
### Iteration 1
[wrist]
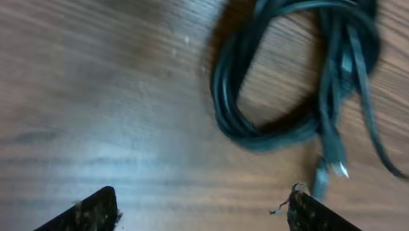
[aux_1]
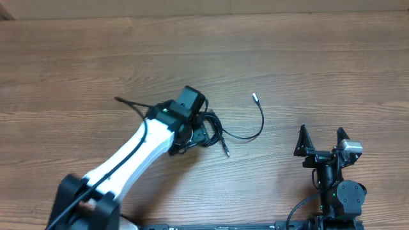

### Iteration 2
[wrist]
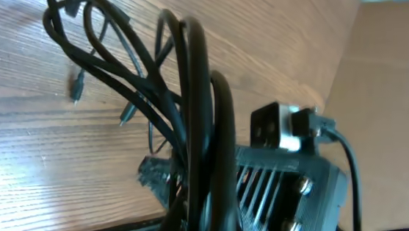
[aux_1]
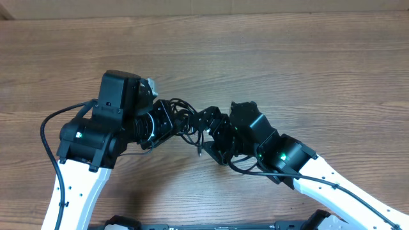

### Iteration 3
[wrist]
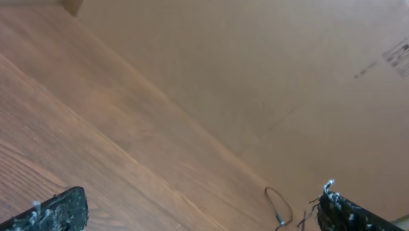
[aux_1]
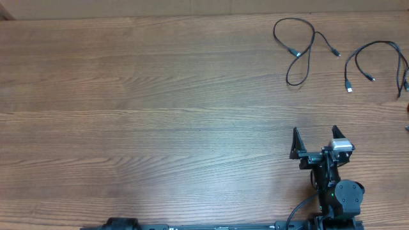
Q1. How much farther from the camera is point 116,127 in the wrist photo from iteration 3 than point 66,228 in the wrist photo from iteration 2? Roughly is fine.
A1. 282 mm

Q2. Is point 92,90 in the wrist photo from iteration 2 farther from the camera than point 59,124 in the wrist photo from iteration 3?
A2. No

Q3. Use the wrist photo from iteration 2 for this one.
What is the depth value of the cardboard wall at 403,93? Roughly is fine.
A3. Approx. 744 mm

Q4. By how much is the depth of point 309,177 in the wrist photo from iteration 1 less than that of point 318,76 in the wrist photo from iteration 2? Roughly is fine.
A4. 592 mm

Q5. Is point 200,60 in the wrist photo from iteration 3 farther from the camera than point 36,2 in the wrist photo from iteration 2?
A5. Yes

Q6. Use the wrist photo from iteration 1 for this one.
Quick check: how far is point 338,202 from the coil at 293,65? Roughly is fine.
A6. Approx. 140 mm

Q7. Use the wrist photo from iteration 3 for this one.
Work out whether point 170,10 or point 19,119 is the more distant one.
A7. Point 170,10

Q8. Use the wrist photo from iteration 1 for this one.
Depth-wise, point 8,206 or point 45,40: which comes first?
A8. Point 45,40

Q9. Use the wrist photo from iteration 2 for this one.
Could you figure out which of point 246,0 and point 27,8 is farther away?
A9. Point 246,0

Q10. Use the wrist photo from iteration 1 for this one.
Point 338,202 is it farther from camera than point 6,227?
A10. Yes

